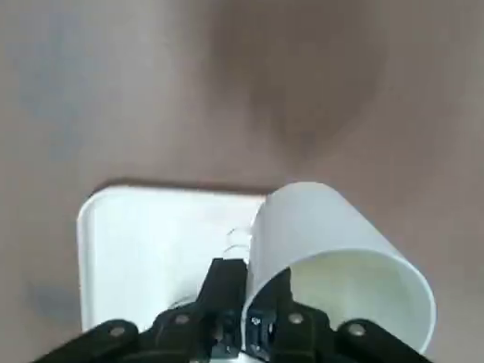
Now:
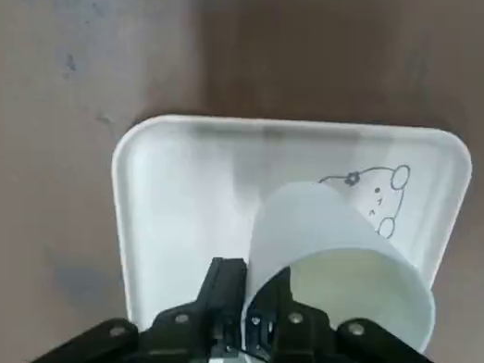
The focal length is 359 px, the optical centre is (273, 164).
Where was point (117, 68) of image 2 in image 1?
[85, 154]
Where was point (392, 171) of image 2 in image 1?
hidden
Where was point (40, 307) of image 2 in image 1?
[13, 316]
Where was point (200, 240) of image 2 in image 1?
[142, 269]
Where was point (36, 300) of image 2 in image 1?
[11, 310]
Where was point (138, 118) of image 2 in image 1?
[99, 185]
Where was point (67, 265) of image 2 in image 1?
[38, 285]
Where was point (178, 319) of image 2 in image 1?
on the gripper
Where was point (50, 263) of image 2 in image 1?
[25, 283]
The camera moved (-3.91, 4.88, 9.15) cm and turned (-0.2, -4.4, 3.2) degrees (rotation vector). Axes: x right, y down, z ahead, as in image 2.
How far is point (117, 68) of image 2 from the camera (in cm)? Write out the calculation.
In image 1: (85, 154)
Lens distortion: small
With the camera's turn undone = (85, 154) rotated by (0.2, 4.4, -3.2) degrees = (119, 163)
Disparity in y = 163 − 68 = 95 px
Pixels from centre = 163 − 164 = -1 px
Depth = (focal length × move down − pixels from centre × move ahead) ÷ disparity = (359 × 4.88 − (-1) × 9.15) ÷ 95 = (1751.92 − (-9.15)) ÷ 95 = 1761.07 ÷ 95 = 18.5 cm
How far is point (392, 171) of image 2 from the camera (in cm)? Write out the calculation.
In image 1: hidden, so can't triangulate
Depth ≈ 23.4 cm
